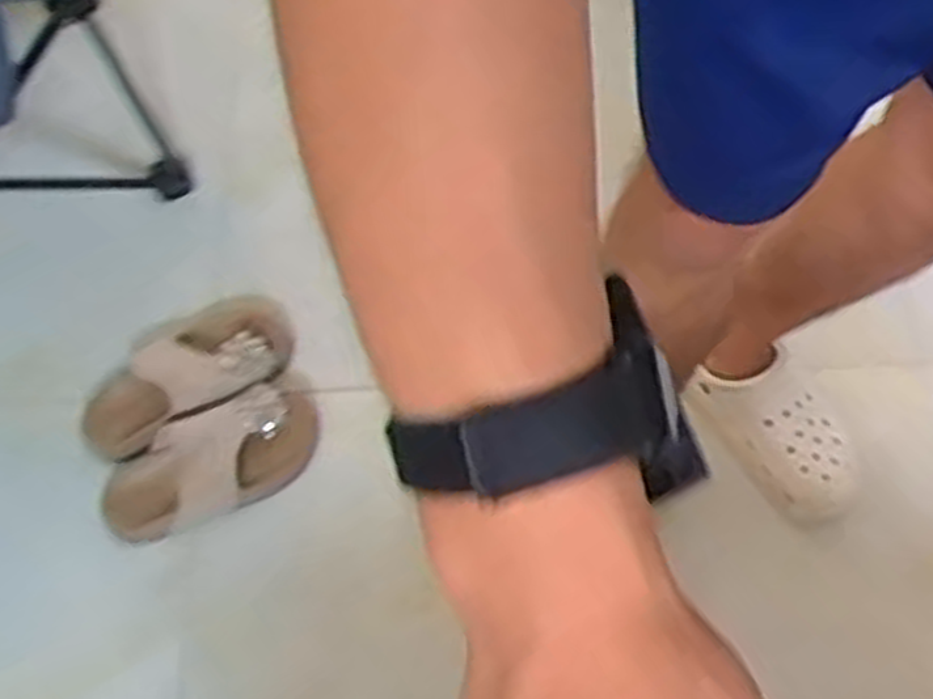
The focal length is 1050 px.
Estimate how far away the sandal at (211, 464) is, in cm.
117.8
